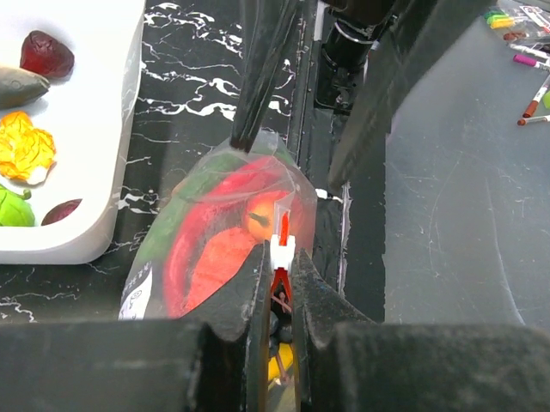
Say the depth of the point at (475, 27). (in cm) roughly 66.0 centimeters
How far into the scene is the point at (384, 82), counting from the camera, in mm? roughly 118 millimeters
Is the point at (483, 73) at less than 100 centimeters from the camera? yes
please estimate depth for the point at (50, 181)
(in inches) roughly 15.4 inches
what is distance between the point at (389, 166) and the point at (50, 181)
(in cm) roughly 40.3 centimeters
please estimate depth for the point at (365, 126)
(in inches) roughly 4.8 inches
